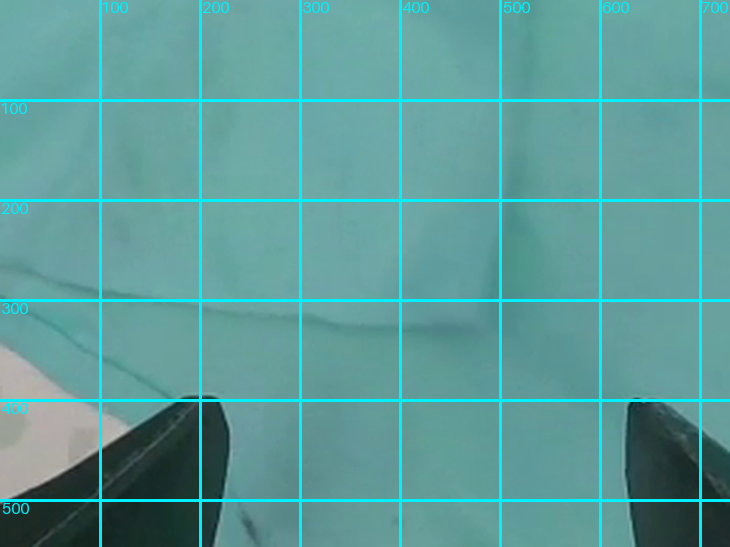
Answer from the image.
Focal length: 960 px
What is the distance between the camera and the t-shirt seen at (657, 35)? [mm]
273 mm.
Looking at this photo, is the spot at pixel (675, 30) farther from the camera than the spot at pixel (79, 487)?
Yep.
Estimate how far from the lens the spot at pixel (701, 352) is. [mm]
280 mm.
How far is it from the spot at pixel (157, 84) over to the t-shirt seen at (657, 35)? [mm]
150 mm.
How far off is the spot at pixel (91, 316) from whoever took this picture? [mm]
302 mm.
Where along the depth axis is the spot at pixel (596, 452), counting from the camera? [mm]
286 mm.
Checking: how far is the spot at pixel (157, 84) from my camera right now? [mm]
294 mm.
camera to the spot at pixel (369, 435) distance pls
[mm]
295 mm.
